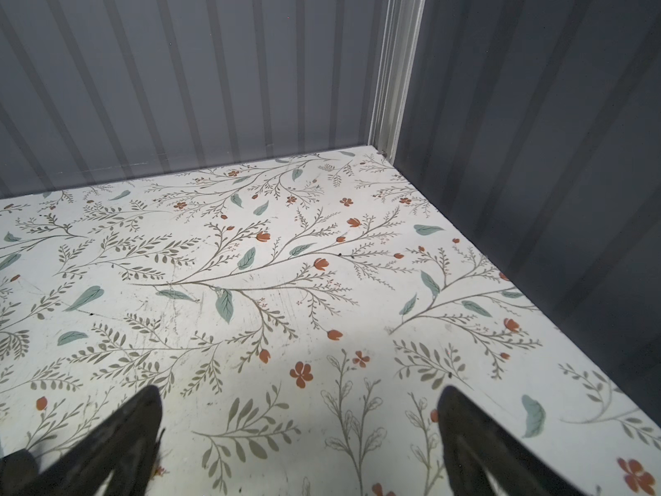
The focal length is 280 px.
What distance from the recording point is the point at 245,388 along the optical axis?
0.189m

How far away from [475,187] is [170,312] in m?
0.350

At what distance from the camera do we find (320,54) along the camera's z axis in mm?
396

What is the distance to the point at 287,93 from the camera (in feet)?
1.352

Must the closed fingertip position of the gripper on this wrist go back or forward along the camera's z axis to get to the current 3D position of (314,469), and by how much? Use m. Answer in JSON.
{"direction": "forward", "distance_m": 0.067}

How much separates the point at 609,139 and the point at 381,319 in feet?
0.685

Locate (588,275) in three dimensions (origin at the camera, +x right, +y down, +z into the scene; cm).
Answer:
(21.2, 2.1, 25.6)

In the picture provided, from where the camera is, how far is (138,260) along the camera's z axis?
262mm

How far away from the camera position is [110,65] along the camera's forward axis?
31.8 centimetres

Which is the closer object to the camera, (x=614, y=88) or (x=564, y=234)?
(x=614, y=88)

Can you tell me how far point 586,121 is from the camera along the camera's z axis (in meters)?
0.238

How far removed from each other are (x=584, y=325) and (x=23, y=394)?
433 mm

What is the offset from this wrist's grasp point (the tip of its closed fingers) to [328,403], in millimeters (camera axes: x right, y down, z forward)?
(7, 47, 92)

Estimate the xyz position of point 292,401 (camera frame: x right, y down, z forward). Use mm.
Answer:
(-27, 95, 186)

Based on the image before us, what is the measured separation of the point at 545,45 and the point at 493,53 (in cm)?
5.4

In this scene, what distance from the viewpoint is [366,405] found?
0.190 metres

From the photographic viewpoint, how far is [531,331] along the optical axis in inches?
9.44

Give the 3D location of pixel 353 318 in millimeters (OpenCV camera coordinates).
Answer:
(17, 54, 235)

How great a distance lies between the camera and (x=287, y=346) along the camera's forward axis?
0.698 feet

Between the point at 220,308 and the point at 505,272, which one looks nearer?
the point at 220,308

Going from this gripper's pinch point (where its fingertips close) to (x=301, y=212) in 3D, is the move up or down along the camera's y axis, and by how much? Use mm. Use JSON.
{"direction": "up", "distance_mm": 89}

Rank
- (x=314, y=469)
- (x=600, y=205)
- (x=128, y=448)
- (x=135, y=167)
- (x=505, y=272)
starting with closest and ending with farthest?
1. (x=128, y=448)
2. (x=314, y=469)
3. (x=600, y=205)
4. (x=505, y=272)
5. (x=135, y=167)

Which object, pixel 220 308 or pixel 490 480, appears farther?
pixel 220 308

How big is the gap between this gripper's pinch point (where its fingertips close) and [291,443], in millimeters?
98

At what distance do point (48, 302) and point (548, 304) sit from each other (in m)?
0.454

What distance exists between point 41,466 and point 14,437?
0.030 m

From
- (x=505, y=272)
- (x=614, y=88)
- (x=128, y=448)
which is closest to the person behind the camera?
(x=128, y=448)
